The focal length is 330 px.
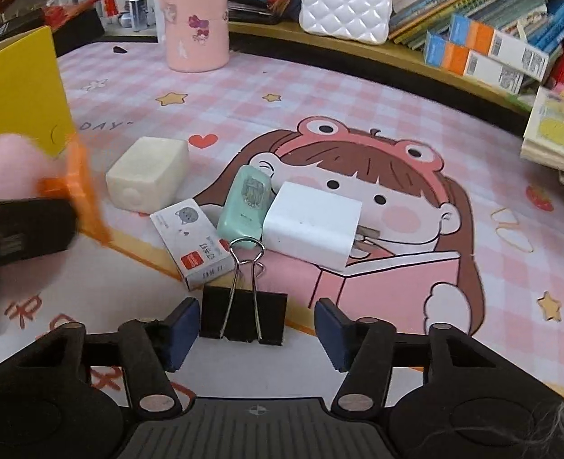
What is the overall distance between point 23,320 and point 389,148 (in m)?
0.32

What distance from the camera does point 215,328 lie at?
0.16 m

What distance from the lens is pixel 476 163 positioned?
0.977 ft

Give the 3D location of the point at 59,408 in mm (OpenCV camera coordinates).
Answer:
(-41, 34, 46)

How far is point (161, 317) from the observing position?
166 millimetres

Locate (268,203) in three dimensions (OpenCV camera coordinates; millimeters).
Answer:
(-8, -16, 206)

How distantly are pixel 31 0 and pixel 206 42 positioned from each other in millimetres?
774

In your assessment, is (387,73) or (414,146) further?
(387,73)

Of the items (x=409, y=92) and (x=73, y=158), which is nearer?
(x=73, y=158)

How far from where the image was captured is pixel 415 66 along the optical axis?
1.277ft

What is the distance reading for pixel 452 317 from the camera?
0.585 feet

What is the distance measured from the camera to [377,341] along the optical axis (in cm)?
8.3

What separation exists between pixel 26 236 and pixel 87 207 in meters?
0.03

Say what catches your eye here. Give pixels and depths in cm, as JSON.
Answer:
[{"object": "black binder clip", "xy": [244, 314], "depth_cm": 15.8}, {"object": "mat", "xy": [357, 113], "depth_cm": 34.0}]

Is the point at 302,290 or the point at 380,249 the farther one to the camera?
the point at 380,249

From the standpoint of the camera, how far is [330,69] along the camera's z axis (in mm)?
448

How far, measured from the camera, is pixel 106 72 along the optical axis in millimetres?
405

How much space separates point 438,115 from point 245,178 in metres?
0.28
